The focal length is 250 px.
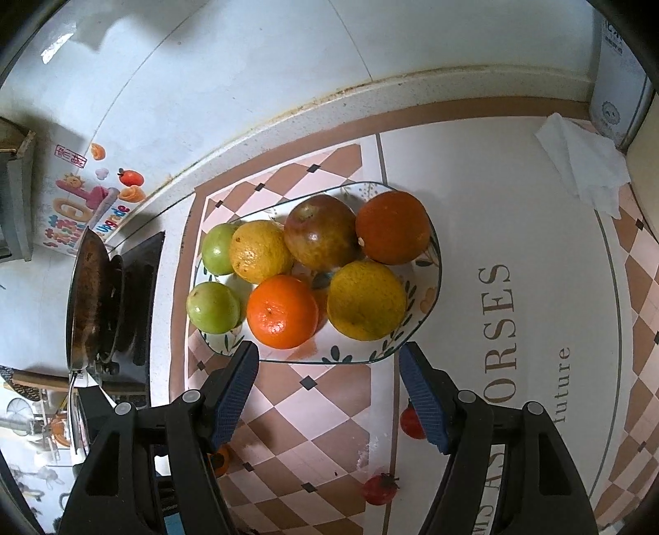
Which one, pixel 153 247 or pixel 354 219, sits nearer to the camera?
pixel 354 219

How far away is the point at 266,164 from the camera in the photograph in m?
0.324

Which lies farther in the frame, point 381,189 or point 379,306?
point 381,189

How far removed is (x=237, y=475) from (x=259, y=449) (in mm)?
66

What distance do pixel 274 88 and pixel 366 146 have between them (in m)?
0.132

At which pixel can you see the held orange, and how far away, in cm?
(222,460), 21.2 cm

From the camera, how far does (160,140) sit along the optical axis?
0.914ft

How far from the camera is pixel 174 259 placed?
378 millimetres

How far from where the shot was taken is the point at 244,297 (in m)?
0.271

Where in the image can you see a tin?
(618,90)

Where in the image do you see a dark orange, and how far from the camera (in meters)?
(392, 233), 0.156 meters

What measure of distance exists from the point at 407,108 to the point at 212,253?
0.281 metres

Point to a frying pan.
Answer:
(92, 296)

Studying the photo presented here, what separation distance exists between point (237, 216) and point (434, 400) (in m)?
0.322

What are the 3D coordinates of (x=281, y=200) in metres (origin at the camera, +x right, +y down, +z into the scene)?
(-0.055, -0.095, 0.292)

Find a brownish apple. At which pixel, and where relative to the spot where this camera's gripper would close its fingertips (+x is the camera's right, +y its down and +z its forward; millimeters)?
(320,237), offset (-6, -67, 52)

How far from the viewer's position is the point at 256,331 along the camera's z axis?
197mm

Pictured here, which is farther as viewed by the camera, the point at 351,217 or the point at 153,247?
the point at 153,247

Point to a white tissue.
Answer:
(585, 164)

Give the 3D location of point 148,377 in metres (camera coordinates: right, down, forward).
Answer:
(-0.326, 0.179, 0.350)

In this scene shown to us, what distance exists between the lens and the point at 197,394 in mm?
71

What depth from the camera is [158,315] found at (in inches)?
14.52

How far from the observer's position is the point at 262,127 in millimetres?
287
